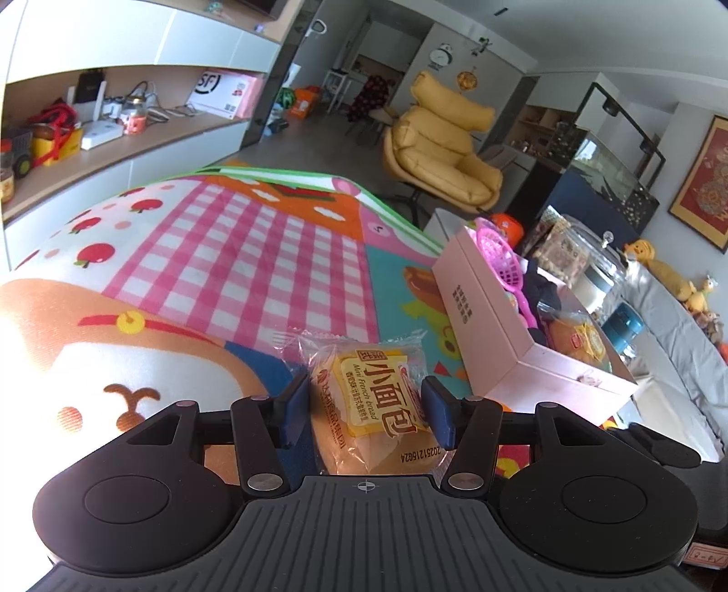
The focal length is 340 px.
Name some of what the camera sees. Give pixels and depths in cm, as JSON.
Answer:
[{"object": "wrapped bread bun", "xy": [371, 405], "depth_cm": 12.3}, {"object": "play mat", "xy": [237, 255], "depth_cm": 24.7}]

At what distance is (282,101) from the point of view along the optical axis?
2178 millimetres

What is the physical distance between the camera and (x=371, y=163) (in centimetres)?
302.7

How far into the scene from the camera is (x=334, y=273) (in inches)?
11.68

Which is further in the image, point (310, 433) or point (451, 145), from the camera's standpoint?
point (451, 145)

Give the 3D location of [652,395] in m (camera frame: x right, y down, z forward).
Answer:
(1.152, 0.383, 0.969)

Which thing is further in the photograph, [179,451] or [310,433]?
[310,433]

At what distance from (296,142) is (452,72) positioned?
3477 mm

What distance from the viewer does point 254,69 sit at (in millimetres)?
1449

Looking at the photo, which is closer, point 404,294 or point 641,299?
point 404,294

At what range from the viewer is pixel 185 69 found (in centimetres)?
125.8

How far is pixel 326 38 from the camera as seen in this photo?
3.260 metres

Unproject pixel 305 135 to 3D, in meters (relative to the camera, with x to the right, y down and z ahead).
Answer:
(-0.576, -1.586, 2.976)

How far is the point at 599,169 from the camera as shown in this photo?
1.876m

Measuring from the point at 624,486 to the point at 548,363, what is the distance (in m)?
0.195

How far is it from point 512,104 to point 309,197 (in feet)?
17.676

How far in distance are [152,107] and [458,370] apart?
65.53 inches

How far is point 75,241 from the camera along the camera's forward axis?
0.184m
